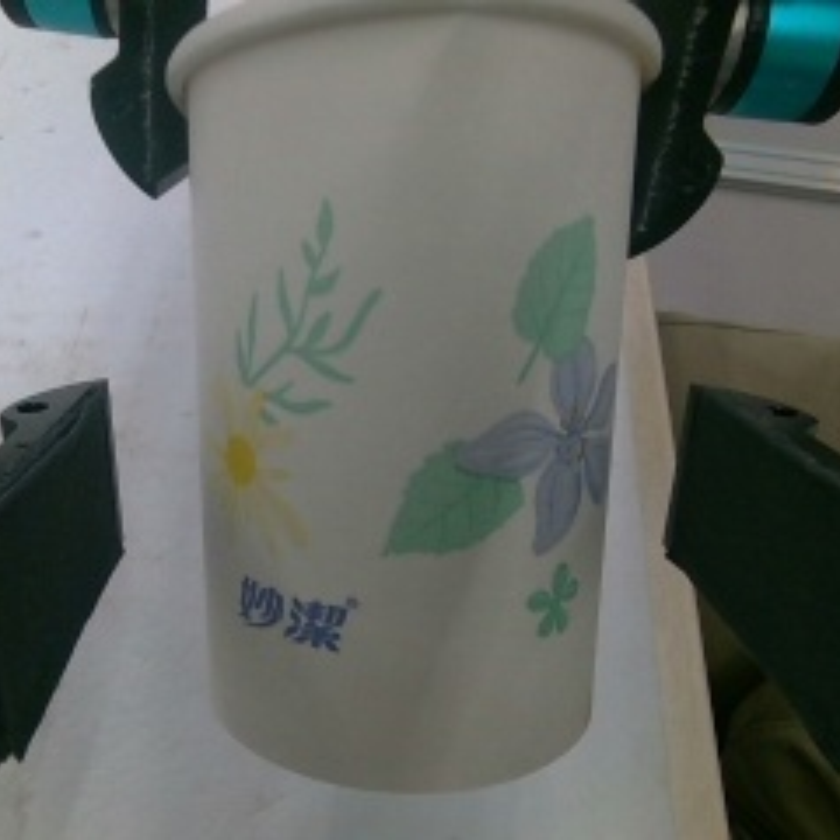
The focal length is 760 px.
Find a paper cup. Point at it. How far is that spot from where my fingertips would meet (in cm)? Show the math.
Where the fingertips would meet: at (395, 462), depth ≈ 11.2 cm
Paper cup: at (414, 127), depth ≈ 6.7 cm
Ahead = object depth - fingertip depth = 6.7 - 11.2 = -4.5 cm
Right of the fingertips ≈ -0.3 cm
Down from the fingertips ≈ -3.2 cm
Straight-line distance = sqrt(ahead^2 + right^2 + down^2) = sqrt((-4.5)^2 + (-0.3)^2 + (-3.2)^2) = 5.5 cm
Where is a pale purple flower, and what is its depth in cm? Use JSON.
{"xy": [530, 446], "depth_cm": 7.5}
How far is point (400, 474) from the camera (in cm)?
7.4
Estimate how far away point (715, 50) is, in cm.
8.6
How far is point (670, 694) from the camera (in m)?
0.173
